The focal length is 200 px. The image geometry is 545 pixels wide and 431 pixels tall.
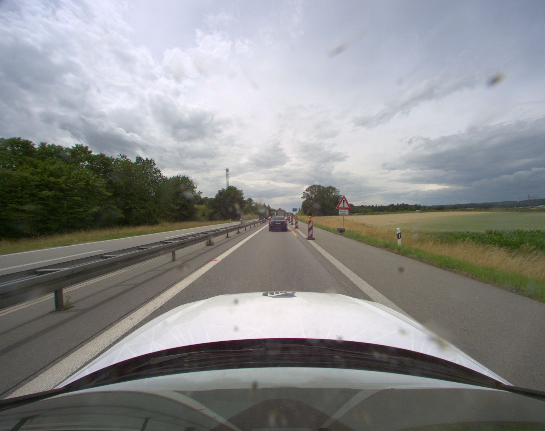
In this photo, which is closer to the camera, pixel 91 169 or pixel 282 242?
pixel 282 242

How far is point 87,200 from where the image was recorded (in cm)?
3265

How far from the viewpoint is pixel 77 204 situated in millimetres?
30677

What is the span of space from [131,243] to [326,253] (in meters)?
13.6

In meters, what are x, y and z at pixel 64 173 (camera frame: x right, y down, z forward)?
(-30.93, -5.91, 29.71)

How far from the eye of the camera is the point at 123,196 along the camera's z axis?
40223mm

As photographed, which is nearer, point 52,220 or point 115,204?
point 52,220

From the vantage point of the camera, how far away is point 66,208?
28.8m

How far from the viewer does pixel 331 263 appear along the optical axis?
6416 mm

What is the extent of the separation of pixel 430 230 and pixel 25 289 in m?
38.2

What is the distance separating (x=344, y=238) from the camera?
12934mm

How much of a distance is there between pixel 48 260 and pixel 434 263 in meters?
14.7

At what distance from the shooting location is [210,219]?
72.8 meters

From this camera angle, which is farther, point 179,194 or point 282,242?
point 179,194

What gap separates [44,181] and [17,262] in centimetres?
2936

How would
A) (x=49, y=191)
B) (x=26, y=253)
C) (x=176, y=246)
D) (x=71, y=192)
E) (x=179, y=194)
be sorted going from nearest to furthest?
(x=176, y=246)
(x=26, y=253)
(x=49, y=191)
(x=71, y=192)
(x=179, y=194)

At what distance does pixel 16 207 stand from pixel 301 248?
112 feet

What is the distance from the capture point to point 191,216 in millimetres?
65303

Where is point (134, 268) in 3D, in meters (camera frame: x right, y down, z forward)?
(-4.90, 1.84, 7.05)

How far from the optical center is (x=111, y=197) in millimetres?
38649

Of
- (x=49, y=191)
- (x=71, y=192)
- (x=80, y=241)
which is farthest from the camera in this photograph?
(x=71, y=192)

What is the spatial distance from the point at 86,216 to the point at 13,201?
7.28 m

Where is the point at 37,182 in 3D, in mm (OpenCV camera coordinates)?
(-32098, -4259, 27468)
